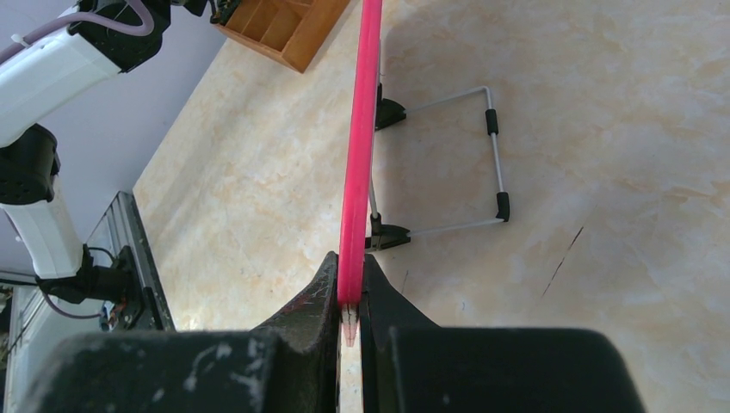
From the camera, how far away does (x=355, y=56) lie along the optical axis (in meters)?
0.54

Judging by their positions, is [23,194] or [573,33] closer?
[573,33]

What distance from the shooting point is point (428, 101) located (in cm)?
43.5

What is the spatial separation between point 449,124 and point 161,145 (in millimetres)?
735

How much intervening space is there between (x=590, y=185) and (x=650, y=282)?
86 mm

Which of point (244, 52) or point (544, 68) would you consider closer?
point (544, 68)

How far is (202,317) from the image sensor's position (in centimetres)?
56.2

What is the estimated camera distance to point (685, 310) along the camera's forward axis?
24.8 centimetres

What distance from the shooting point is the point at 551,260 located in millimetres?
306

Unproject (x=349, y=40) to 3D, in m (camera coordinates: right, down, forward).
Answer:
(-0.025, -0.256, 0.561)

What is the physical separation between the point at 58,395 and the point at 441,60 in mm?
469

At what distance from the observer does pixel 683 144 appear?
10.90 inches

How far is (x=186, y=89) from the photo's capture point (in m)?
0.87

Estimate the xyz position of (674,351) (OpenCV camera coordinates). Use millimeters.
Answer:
(206, 95, 245)

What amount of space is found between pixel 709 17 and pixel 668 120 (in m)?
0.09

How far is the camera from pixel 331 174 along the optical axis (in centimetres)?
49.3

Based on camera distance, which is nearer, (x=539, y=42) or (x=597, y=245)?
(x=597, y=245)
